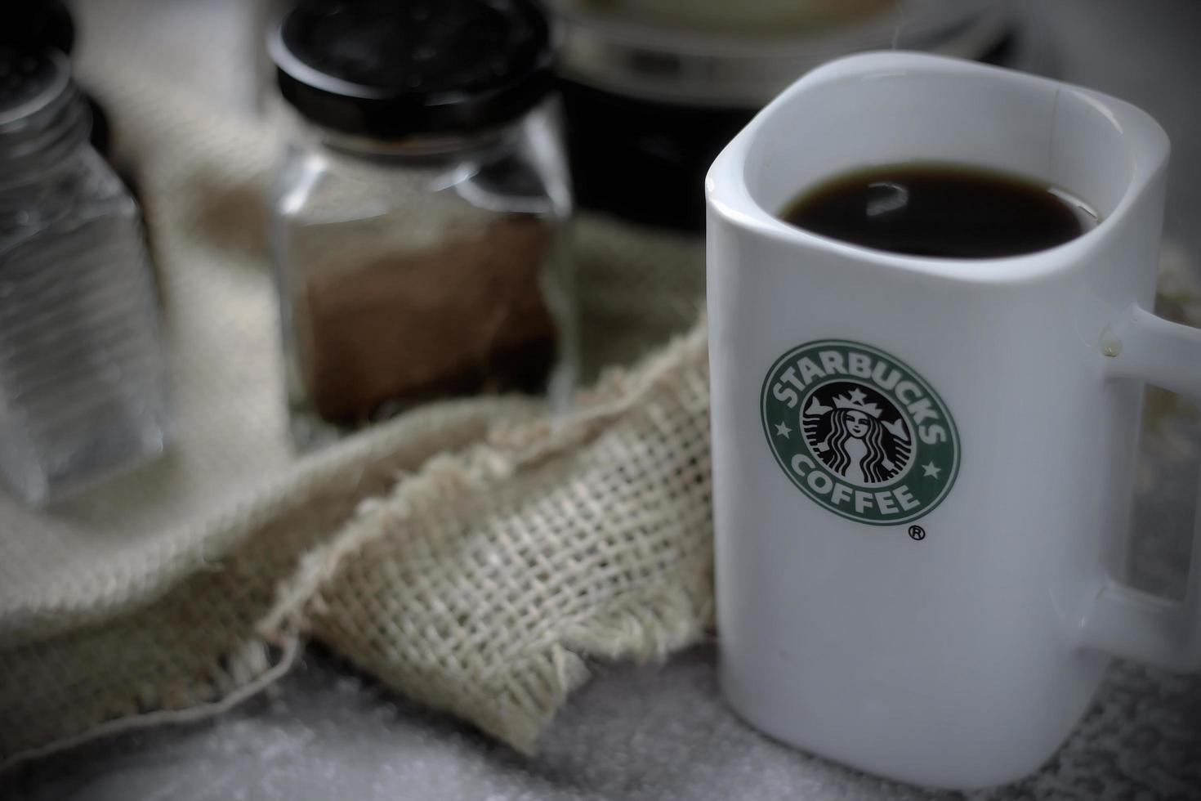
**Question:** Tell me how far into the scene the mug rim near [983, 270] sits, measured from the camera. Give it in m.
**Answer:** ~0.373 m.

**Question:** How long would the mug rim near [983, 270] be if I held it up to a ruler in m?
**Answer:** ~0.085 m.

